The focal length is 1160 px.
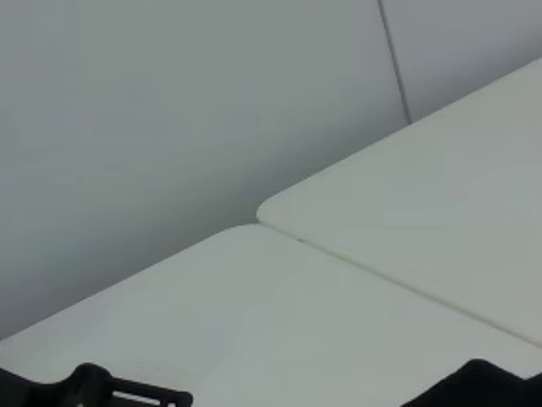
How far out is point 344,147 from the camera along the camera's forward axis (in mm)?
1007

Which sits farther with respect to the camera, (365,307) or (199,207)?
(199,207)

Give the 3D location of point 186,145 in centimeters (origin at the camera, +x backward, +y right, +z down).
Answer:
(-93.3, -6.8, -4.6)

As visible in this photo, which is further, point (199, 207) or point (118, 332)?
point (199, 207)

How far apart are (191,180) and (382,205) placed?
17.0cm

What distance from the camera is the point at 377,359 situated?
2.202ft

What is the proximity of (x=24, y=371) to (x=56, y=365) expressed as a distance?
2.5cm

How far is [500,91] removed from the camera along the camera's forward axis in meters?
0.991

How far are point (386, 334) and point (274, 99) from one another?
1.049ft

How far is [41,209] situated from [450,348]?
362 mm

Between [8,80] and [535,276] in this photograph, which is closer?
[535,276]

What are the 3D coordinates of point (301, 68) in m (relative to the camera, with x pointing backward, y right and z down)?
(-0.966, 0.025, -0.111)

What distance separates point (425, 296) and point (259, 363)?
109mm

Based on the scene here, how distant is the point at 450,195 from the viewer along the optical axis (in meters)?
0.840

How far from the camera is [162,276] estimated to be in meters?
0.850

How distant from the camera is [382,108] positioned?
1.015 meters

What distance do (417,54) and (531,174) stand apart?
0.718ft

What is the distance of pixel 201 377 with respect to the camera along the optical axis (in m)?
0.706

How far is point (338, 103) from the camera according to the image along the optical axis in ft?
3.255

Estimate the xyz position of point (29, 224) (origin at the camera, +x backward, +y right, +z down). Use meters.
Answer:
(-0.887, -0.185, 0.017)

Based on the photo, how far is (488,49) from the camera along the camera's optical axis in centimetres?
105.0
